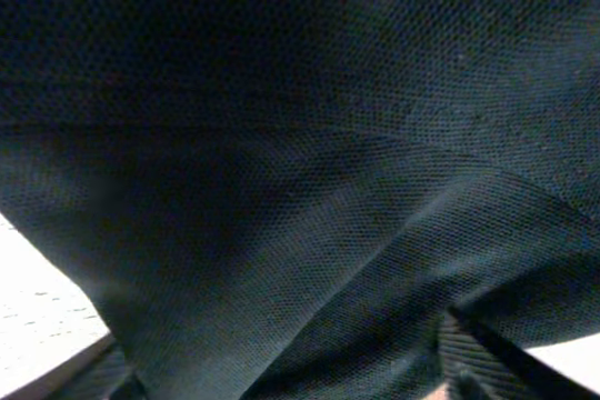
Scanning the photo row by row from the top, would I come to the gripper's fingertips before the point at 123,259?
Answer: No.
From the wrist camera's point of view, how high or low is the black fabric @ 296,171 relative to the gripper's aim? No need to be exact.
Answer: Move 2 inches up.
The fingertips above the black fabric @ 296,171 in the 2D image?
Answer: No.
